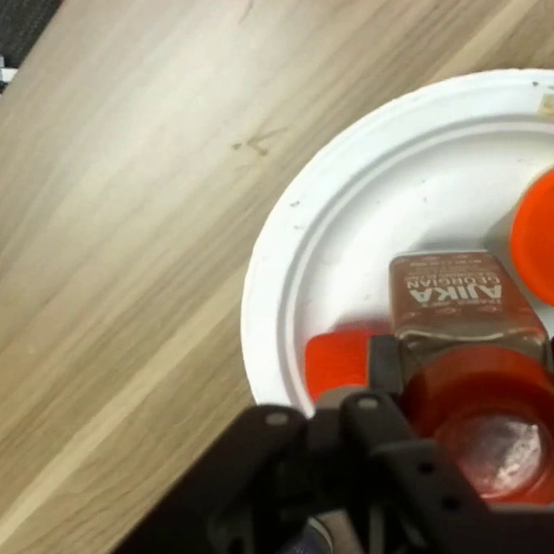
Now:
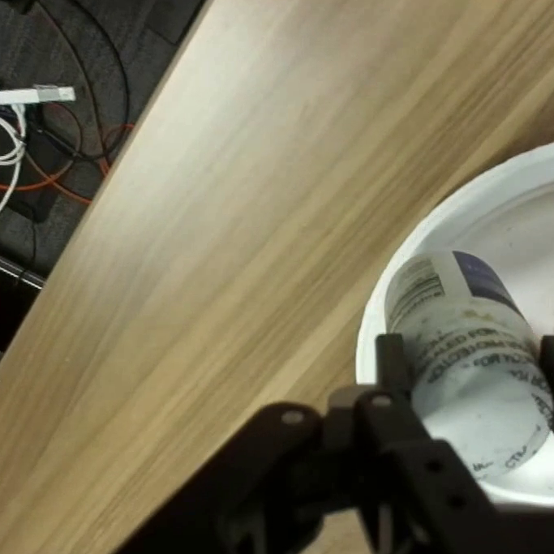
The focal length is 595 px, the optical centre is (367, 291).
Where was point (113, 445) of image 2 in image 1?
[4, 381]
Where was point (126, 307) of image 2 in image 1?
[33, 216]
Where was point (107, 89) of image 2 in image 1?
hidden
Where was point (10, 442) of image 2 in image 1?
out of view
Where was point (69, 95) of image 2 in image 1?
hidden
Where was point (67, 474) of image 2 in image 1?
out of view
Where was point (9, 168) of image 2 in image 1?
hidden
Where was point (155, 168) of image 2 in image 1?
[80, 55]
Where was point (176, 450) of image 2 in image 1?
[73, 395]
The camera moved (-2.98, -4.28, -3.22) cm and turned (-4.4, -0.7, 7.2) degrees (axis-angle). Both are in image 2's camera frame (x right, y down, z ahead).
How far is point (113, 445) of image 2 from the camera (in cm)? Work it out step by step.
Same point in image 1: (4, 381)
Lens distortion: small
Corrected for the turn = (4, 381) rotated by (4.4, 0.7, -7.2) degrees = (29, 378)
Disparity in x = 29 - 113 = -84 px
Pixels from centre = 29 - 367 = -338 px
Depth = (focal length * move right - pixels from centre * move ahead) / disparity = (595 * (-2.98) - (-338) * (-3.22)) / (-84) = (-1773.1 - 1088.36) / (-84) = -2861.46 / (-84) = 34.1 cm
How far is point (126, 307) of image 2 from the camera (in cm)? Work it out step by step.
Same point in image 1: (33, 216)
Lens distortion: small
Corrected for the turn = (33, 216) rotated by (4.4, 0.7, -7.2) degrees = (30, 212)
Disparity in x = 30 - 126 = -96 px
Pixels from centre = 30 - 367 = -337 px
Depth = (focal length * move right - pixels from centre * move ahead) / disparity = (595 * (-2.98) - (-337) * (-3.22)) / (-96) = (-1773.1 - 1085.14) / (-96) = -2858.24 / (-96) = 29.8 cm
